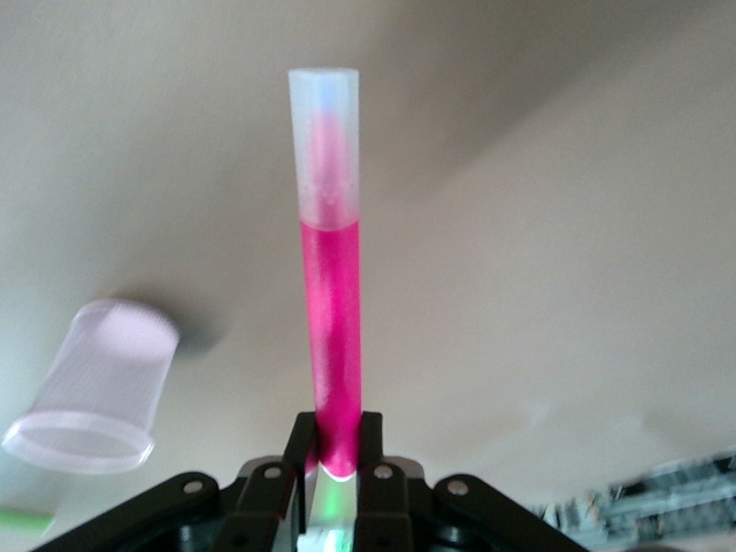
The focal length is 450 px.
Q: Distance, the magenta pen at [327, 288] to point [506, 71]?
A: Straight-line distance, the magenta pen at [327, 288] to point [506, 71]: 0.162 m.
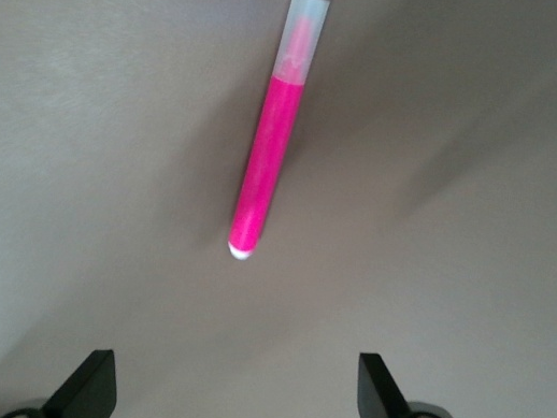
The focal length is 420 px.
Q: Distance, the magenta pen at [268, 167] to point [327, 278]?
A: Straight-line distance, the magenta pen at [268, 167] to point [327, 278]: 0.085 m.
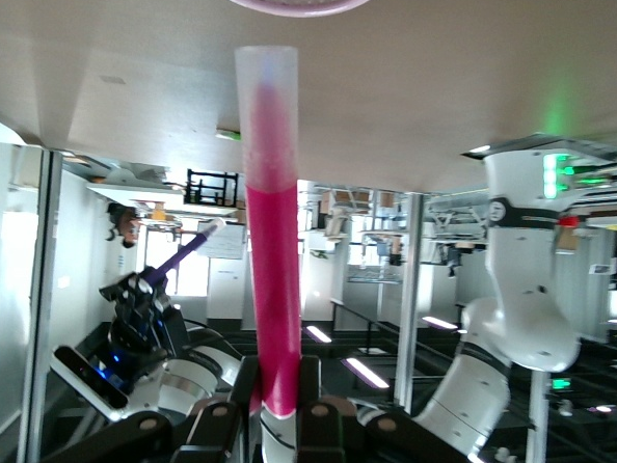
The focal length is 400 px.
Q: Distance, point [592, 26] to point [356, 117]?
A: Straight-line distance, point [592, 26] to point [356, 117]: 0.336 m.
